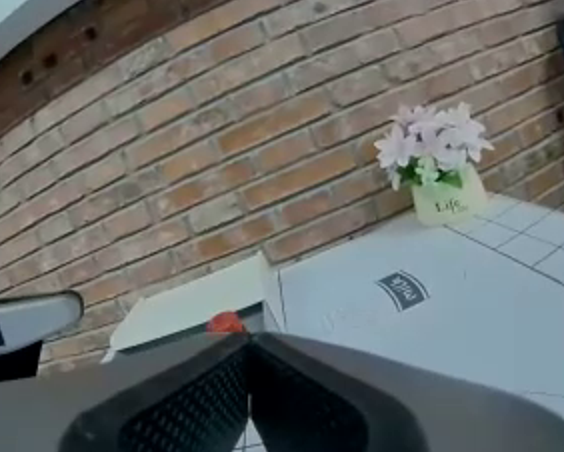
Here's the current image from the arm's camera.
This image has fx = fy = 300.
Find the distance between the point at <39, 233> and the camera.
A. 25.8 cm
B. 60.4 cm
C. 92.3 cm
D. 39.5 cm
B.
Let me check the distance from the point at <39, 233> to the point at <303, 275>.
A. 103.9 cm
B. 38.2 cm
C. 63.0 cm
C.
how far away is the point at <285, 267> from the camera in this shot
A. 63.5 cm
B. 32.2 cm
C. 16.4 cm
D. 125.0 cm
A.
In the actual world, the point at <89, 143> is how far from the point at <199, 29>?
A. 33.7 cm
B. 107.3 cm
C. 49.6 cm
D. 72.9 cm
A.
